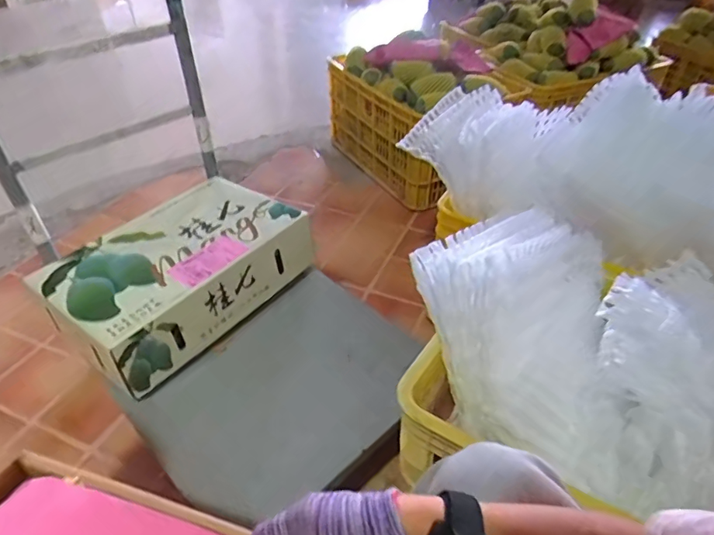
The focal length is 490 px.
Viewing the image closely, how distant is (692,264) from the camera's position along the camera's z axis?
2.360ft

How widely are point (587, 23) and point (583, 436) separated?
128.5 cm

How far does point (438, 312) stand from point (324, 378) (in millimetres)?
315

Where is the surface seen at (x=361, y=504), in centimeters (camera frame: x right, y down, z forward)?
(0.3, 16.7, 34.7)

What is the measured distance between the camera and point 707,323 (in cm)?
68.5

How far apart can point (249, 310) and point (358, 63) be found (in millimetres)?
956

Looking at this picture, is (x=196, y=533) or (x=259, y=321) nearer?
(x=196, y=533)

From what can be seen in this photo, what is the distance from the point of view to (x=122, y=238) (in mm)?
912

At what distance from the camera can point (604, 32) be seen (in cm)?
138.2

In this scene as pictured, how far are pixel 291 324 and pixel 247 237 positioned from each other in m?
0.18

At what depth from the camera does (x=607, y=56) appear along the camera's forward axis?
1377mm

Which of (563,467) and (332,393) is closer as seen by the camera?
(563,467)

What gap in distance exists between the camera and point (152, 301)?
0.78 m

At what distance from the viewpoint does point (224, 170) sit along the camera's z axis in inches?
65.38

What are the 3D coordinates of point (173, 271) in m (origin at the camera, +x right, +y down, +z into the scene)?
(-0.313, 0.007, 0.837)

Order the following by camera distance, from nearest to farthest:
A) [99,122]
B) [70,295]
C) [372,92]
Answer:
[70,295] < [372,92] < [99,122]

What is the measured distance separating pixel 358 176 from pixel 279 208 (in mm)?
694

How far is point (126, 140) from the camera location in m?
1.49

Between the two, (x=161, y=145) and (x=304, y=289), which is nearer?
(x=304, y=289)

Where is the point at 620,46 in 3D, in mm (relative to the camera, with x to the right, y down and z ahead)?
(734, -617, 1368)

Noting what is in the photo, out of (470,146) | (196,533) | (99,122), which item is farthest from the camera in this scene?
(99,122)

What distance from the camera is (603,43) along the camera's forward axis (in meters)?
1.38

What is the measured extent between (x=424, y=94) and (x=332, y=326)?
2.533ft
